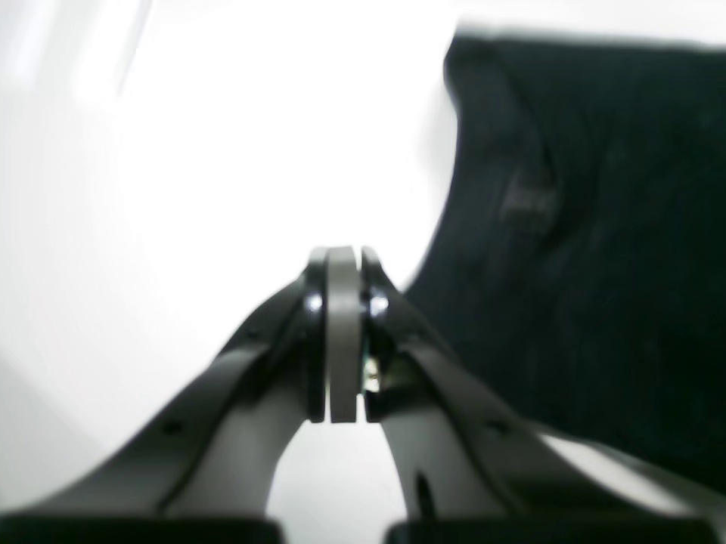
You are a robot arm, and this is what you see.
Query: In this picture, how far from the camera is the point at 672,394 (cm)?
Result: 18.8 centimetres
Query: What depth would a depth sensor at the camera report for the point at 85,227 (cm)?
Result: 39.0 centimetres
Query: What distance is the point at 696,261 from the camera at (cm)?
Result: 18.8 centimetres
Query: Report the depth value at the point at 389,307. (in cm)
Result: 9.4 centimetres
